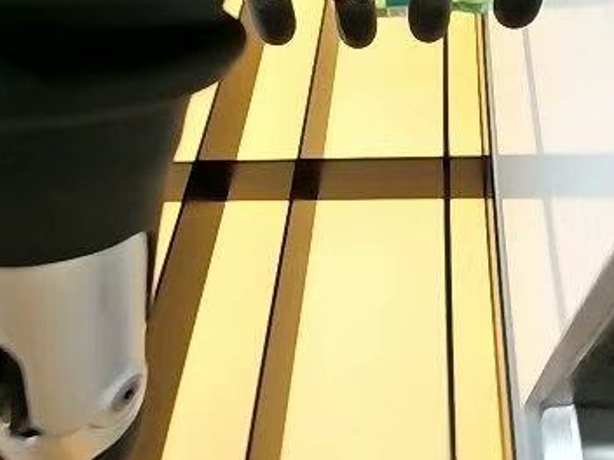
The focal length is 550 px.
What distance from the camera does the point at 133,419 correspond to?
0.291 feet

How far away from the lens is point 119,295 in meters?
0.075

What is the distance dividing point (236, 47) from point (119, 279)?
0.033 m

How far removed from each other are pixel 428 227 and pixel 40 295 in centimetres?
77.4

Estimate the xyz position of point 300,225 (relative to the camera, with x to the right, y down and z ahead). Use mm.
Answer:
(-8, -7, 859)

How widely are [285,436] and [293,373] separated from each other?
0.078m

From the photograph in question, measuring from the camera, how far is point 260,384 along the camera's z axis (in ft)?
2.540

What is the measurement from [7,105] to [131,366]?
1.72 inches

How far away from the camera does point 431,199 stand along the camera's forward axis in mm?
830

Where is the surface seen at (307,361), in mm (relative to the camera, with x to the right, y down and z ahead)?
(3, 179, 774)

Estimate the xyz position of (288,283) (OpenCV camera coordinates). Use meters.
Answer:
(-0.026, 0.078, 0.828)

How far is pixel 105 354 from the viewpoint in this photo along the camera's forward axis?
7.9 cm

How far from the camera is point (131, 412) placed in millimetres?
88

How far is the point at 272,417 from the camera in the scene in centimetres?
75.1

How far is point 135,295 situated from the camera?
78mm

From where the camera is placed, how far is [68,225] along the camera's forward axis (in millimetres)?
66
